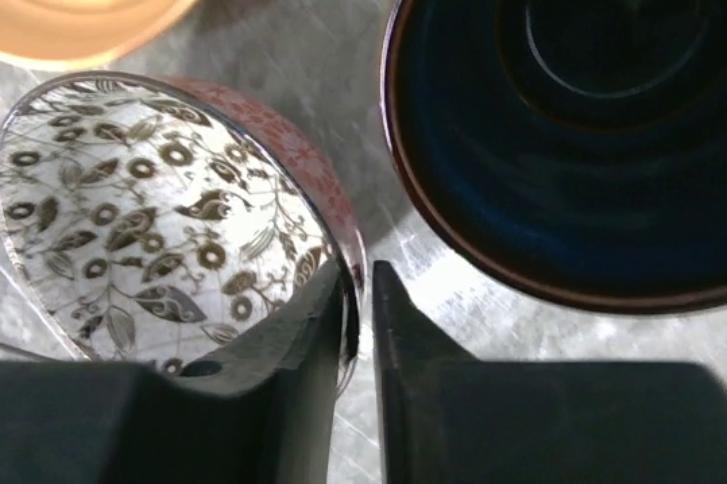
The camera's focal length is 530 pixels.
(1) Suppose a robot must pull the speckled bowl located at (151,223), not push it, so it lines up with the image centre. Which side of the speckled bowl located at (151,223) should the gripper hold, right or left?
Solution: Right.
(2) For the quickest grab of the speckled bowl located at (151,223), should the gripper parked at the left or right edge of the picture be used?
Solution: Left.
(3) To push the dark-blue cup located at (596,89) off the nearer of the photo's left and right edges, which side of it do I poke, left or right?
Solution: Left.
